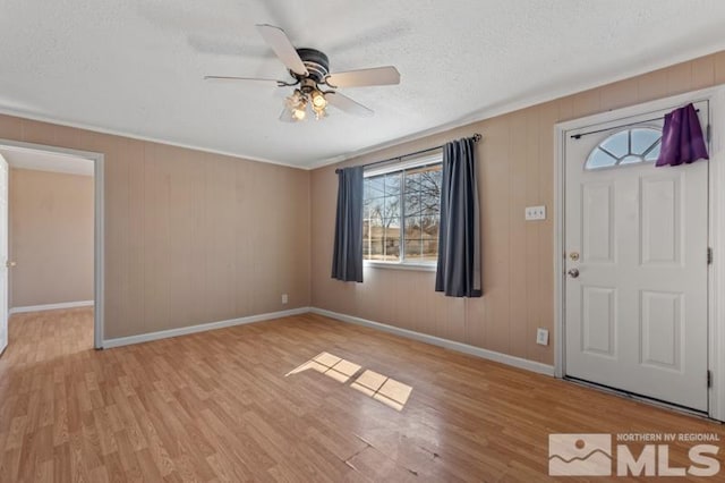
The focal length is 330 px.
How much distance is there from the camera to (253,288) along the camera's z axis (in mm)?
4887

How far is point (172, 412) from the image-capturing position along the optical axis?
2283 mm

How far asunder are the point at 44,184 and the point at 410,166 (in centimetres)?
621

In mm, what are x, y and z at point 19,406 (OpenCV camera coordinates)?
(-2437, 1172, 2338)

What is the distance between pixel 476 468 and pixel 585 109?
276 cm

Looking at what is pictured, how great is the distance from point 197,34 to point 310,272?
13.0ft

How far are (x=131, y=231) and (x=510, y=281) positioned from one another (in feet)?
13.8

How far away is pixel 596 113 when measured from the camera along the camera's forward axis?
263cm

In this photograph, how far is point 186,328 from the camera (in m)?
4.24

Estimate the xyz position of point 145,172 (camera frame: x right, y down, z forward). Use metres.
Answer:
(-2.62, -0.83, 3.97)

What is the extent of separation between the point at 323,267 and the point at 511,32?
13.2 feet

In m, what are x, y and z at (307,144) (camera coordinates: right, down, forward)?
(-0.71, -1.25, 4.25)

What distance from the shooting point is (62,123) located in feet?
11.3

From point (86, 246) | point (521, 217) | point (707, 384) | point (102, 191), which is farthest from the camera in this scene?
point (86, 246)

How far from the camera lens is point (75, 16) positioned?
1827mm

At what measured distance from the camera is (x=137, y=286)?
12.8 ft

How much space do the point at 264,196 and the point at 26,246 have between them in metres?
4.19

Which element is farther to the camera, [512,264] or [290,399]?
[512,264]

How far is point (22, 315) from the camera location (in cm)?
520

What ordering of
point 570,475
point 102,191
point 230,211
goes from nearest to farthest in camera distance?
point 570,475, point 102,191, point 230,211

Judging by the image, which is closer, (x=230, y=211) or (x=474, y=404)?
(x=474, y=404)

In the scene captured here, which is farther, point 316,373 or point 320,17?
point 316,373

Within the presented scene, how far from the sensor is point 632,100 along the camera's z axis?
2475 millimetres
